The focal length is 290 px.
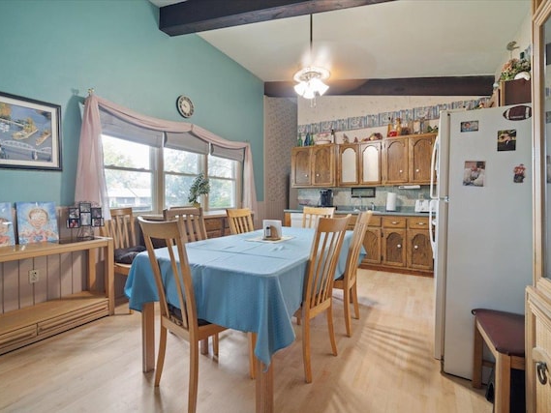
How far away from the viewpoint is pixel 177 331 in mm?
1511

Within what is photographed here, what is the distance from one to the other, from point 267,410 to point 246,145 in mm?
4077

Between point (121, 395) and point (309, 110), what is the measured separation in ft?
17.2

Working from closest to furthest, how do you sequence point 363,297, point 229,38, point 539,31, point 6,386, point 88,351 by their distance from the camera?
1. point 539,31
2. point 6,386
3. point 88,351
4. point 363,297
5. point 229,38

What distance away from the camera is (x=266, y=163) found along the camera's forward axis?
5630 millimetres

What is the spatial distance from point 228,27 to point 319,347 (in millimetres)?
3555

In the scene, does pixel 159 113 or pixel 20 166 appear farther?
pixel 159 113

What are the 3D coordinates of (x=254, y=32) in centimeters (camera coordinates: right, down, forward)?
(-28, -228, 380)

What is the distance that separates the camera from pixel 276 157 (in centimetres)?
599

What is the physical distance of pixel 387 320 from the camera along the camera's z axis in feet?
8.65

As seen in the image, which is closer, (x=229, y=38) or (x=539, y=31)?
(x=539, y=31)

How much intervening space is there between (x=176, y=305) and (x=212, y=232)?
234cm

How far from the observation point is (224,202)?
4827mm

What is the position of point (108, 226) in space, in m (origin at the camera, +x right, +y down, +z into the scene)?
(-1.68, 0.21, 2.89)

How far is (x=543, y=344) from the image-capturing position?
110 cm

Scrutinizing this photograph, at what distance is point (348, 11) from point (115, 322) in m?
3.85

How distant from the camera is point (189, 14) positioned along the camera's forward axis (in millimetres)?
3254

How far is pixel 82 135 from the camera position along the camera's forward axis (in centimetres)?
261

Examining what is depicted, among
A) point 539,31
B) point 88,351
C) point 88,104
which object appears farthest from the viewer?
point 88,104

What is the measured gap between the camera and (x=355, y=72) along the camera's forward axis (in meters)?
4.55

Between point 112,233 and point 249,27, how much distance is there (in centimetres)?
298

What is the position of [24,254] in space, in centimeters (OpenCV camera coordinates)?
(-178, 34, 202)

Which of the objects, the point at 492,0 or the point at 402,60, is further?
the point at 402,60
